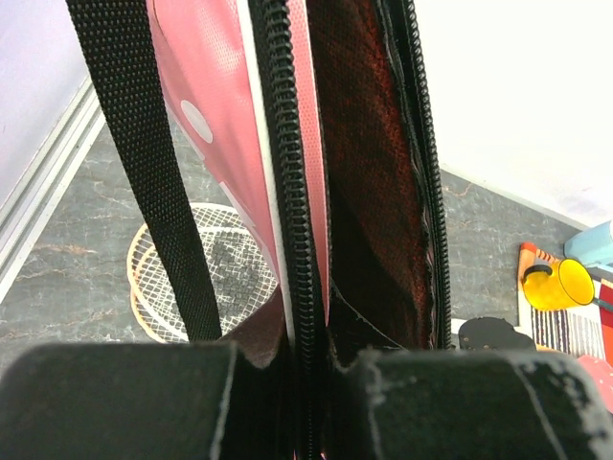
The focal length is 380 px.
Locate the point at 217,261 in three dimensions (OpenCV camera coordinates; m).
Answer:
(-0.135, 0.043, 0.540)

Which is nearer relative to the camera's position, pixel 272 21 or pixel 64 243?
pixel 272 21

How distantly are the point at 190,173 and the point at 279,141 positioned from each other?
1.797 feet

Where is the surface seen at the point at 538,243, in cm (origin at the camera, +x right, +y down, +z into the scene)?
(49.4, 2.8, 81.1)

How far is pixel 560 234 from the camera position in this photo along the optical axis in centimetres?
85.0

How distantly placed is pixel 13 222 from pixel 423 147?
558mm

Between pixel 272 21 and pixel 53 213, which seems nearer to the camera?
pixel 272 21

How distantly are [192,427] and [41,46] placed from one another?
60.6cm

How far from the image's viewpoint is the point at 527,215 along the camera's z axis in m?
0.83

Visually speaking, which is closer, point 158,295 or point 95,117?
point 158,295

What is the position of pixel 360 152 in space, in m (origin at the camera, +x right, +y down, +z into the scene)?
(0.015, -0.024, 0.116)

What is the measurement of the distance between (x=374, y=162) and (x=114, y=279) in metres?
0.48

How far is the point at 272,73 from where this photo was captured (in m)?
0.07

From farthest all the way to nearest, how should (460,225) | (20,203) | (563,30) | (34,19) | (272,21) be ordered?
(460,225)
(563,30)
(20,203)
(34,19)
(272,21)

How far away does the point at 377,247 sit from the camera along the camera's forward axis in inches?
5.13

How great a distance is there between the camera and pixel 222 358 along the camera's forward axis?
3.6cm

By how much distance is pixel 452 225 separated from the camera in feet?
2.42

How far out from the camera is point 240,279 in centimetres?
53.9

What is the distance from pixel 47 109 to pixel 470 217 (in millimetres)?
755

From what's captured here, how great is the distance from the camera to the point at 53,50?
499 millimetres

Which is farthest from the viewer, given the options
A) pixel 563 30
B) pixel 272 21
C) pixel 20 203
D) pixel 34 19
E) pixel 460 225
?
pixel 460 225

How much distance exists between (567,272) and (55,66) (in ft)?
2.95

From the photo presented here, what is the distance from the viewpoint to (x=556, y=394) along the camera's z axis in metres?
0.03
